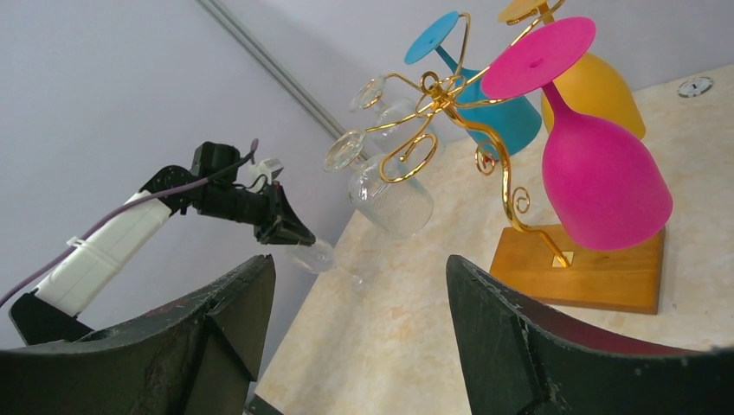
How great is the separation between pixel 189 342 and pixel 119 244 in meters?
0.51

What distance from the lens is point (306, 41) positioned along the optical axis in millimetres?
876

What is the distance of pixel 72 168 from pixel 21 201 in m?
0.10

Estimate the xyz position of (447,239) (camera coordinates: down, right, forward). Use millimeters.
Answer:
(57, 152, 716)

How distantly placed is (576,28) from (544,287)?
1.175 ft

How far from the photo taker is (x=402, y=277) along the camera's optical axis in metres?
0.73

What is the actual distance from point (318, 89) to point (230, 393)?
0.98m

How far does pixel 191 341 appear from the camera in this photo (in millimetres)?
78

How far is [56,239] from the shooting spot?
0.68 meters

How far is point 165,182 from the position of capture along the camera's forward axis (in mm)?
534

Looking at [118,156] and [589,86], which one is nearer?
[589,86]

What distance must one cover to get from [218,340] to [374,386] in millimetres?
578

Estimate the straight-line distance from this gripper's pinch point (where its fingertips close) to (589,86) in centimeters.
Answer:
31.3

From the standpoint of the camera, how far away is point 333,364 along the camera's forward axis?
71.0 centimetres

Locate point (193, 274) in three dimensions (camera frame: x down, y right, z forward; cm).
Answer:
(14.4, -38.7, 82.9)

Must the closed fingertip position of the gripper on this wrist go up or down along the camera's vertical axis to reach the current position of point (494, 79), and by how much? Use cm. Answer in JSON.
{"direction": "up", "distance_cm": 11.2}

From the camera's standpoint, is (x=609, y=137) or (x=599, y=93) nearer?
(x=609, y=137)

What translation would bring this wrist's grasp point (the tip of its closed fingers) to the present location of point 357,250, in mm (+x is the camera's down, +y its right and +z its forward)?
(77, -19, 762)

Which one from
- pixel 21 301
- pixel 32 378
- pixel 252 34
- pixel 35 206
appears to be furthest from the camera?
pixel 252 34

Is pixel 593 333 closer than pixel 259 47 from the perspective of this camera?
Yes

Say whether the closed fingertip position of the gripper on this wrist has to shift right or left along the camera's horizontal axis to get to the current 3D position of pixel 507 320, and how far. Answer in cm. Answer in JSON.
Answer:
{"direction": "right", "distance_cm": 3.6}

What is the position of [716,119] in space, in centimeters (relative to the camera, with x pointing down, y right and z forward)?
(-12.3, 47.5, 50.4)

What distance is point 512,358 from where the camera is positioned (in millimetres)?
82

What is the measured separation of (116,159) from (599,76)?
32.76 inches

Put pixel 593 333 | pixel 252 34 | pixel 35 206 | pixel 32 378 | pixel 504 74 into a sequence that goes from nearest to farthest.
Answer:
pixel 32 378, pixel 593 333, pixel 504 74, pixel 35 206, pixel 252 34

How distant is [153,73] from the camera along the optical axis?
31.82 inches

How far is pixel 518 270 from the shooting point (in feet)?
1.78
